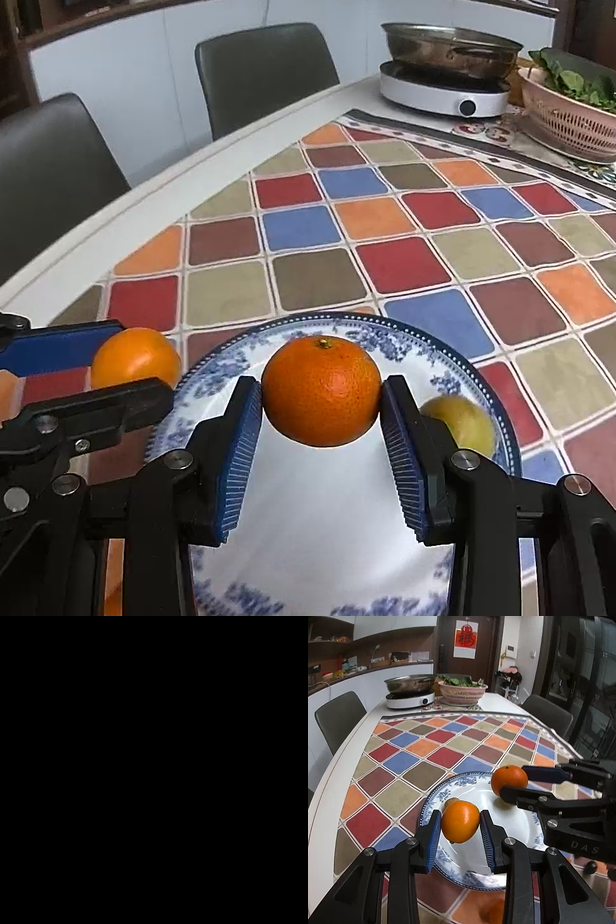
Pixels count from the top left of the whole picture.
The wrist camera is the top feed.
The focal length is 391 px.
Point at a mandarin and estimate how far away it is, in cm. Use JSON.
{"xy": [322, 392], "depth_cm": 11.2}
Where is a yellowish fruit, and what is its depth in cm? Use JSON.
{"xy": [464, 423], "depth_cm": 17.5}
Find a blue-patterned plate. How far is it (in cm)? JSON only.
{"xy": [480, 384], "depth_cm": 22.7}
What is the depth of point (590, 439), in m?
0.201
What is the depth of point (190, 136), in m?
1.065
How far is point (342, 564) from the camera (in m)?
0.163
